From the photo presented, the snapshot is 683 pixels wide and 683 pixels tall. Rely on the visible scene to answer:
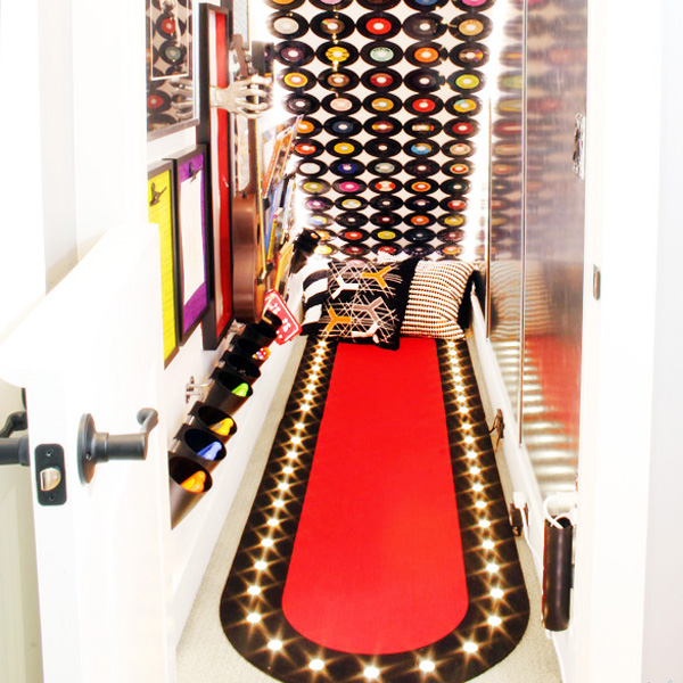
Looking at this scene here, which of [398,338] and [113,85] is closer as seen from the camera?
[113,85]

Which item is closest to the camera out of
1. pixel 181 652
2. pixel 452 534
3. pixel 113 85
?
pixel 113 85

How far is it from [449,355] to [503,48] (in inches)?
48.5

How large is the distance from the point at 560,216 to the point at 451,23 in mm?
1897

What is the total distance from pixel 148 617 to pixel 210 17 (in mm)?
1679

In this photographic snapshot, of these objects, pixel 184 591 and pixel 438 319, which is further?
pixel 438 319

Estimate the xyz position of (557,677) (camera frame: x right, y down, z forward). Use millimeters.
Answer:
(469, 731, 2055)

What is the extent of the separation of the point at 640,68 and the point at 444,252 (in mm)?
2856

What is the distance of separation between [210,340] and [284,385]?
1.02 m

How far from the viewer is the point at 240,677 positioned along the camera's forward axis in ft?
6.73

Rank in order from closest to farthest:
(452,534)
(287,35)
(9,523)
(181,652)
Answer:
(9,523), (181,652), (452,534), (287,35)

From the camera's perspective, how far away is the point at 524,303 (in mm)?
2789

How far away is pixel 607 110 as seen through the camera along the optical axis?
1.44m

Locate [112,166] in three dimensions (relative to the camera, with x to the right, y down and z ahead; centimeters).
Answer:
(-35, -26, 143)

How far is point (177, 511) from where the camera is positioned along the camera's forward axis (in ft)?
6.98

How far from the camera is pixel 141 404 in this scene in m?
1.31

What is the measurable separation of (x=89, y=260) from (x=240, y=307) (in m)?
1.67

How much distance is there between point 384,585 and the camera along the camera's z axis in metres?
2.38

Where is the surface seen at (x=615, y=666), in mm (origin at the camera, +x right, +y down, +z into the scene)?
(476, 566, 1645)

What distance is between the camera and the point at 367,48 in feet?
12.6

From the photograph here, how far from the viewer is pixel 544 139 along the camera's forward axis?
2.39 metres

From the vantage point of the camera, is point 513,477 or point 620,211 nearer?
point 620,211

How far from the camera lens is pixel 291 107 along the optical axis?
157 inches
